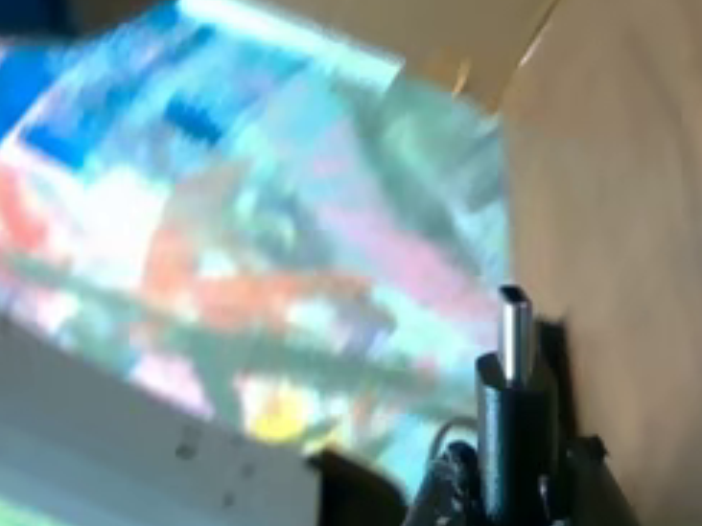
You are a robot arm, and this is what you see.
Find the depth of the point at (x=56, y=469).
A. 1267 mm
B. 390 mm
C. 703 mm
B. 390 mm

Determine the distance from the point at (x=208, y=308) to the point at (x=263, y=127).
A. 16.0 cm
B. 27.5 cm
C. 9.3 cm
B. 27.5 cm

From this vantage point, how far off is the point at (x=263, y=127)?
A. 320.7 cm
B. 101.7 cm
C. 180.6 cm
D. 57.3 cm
B. 101.7 cm

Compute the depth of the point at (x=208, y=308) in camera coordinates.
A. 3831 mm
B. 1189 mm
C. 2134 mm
B. 1189 mm

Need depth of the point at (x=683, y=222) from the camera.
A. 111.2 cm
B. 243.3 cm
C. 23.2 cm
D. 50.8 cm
D. 50.8 cm

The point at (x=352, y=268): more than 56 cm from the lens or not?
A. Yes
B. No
A. Yes

